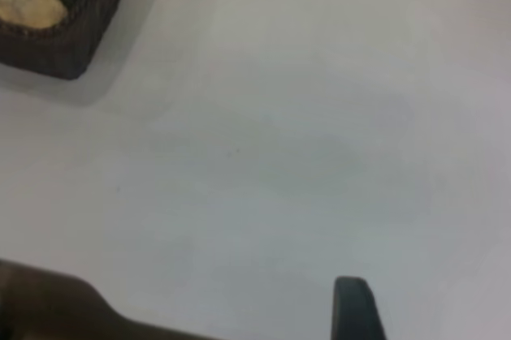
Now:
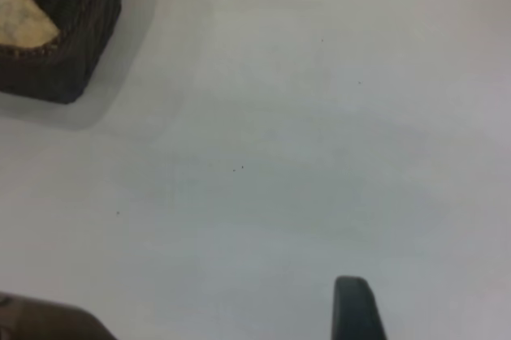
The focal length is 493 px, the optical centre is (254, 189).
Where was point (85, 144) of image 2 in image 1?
[86, 120]
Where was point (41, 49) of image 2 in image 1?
[50, 31]
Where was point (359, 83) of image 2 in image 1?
[352, 77]
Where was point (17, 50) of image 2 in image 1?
[26, 30]
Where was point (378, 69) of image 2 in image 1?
[371, 64]
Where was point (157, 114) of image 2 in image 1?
[156, 95]
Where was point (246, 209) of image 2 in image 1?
[237, 193]
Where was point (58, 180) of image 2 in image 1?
[59, 154]
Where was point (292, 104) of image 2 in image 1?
[286, 93]
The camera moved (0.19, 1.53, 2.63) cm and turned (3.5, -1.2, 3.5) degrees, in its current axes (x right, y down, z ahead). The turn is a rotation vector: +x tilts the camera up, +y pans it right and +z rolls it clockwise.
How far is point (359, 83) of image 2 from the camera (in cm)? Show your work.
Match in image 1: (352, 77)
Lens distortion: small
Corrected for the turn = (352, 77) rotated by (-3.5, 1.2, -3.5) degrees = (355, 102)
Disparity in y = 102 - 83 = 19 px
Pixels from centre = 102 - 189 = -87 px
Depth = (focal length * move down - pixels from centre * move ahead) / disparity = (493 * 1.53 - (-87) * 2.63) / 19 = (754.29 - (-228.81)) / 19 = 983.1 / 19 = 51.7 cm
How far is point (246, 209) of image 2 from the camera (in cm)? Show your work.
Match in image 1: (237, 193)
Lens distortion: small
Corrected for the turn = (237, 193) rotated by (-3.5, 1.2, -3.5) degrees = (248, 224)
Disparity in y = 224 - 209 = 15 px
Pixels from centre = 224 - 189 = 35 px
Depth = (focal length * move down - pixels from centre * move ahead) / disparity = (493 * 1.53 - 35 * 2.63) / 15 = (754.29 - 92.05) / 15 = 662.24 / 15 = 44.1 cm
